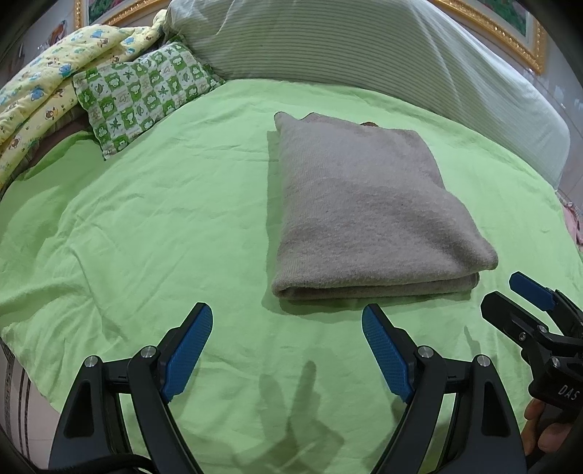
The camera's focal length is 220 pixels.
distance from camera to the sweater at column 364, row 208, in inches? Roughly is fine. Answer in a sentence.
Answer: Relative to the camera, the sweater at column 364, row 208 sits at a depth of 7 in.
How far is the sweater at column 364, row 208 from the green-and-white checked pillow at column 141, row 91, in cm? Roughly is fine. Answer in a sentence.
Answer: Going straight from the sweater at column 364, row 208 to the green-and-white checked pillow at column 141, row 91 covers 52 cm.
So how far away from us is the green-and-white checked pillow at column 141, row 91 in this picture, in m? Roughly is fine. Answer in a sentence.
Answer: From where the picture was taken, the green-and-white checked pillow at column 141, row 91 is about 0.33 m away.
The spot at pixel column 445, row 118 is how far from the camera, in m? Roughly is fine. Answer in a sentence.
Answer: Looking through the camera, the spot at pixel column 445, row 118 is about 0.44 m away.
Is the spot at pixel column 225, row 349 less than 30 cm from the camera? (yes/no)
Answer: yes
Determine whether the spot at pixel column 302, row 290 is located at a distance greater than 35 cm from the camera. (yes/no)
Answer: no
